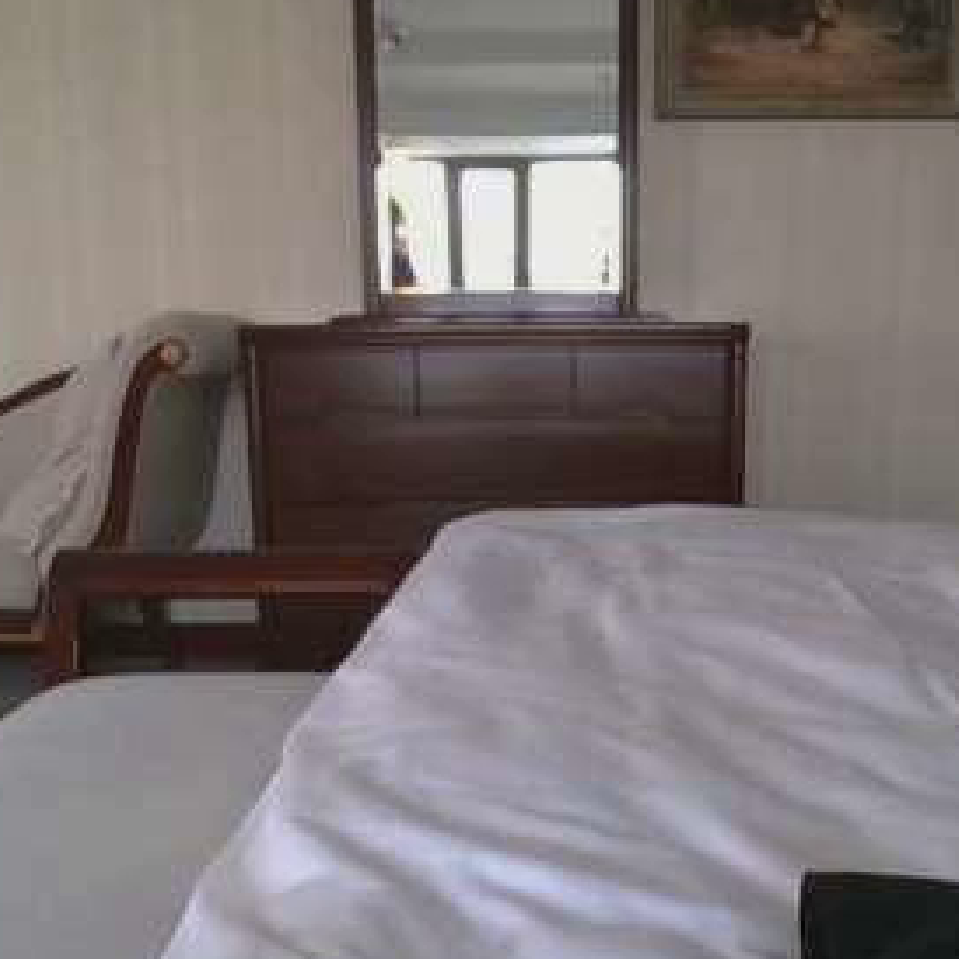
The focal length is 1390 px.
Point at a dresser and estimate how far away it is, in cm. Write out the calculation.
Location: (397, 425)
Edge pixels: (250, 432), (743, 432)
Apparent size = 743 − 250 = 493 px
Actual size ≈ 114.1 cm
Depth = focal length × actual size / apparent size = 1390 × 114.1 / 493 = 321.7 cm
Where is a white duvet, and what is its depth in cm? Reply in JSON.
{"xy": [537, 827], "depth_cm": 66.3}
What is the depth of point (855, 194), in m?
3.529
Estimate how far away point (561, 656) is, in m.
1.042
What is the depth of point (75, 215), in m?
3.508
